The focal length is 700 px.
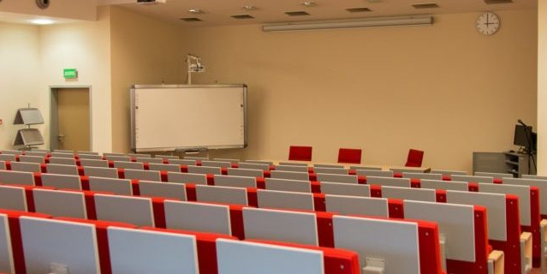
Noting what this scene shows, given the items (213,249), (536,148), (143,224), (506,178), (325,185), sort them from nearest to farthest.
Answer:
(213,249)
(143,224)
(325,185)
(506,178)
(536,148)

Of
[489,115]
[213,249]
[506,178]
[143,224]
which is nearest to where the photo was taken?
[213,249]

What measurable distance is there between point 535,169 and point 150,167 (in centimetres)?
646

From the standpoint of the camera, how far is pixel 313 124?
15181 mm

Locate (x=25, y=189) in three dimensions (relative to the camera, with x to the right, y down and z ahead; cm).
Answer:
(-187, 40, 525)

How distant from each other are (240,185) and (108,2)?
8094 millimetres

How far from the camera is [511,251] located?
5.26 meters

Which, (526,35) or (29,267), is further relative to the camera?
(526,35)

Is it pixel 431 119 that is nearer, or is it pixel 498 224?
pixel 498 224

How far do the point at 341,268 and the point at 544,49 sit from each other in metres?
8.39

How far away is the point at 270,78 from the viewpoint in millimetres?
15647

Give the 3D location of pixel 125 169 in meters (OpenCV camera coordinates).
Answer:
(-1.75, 0.38, 8.26)

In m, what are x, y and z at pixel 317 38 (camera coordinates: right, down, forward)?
(0.93, -2.10, 15.02)

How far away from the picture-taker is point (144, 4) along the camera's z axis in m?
13.6

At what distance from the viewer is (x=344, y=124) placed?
14.8 metres

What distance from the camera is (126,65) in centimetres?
1427

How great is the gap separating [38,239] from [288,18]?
11.9 metres

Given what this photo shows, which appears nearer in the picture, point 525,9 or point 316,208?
point 316,208

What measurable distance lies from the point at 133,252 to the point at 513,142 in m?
11.3

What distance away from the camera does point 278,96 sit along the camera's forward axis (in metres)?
15.6

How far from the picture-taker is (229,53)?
16072mm

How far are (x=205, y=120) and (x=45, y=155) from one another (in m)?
4.29

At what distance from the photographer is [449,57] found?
1369 centimetres
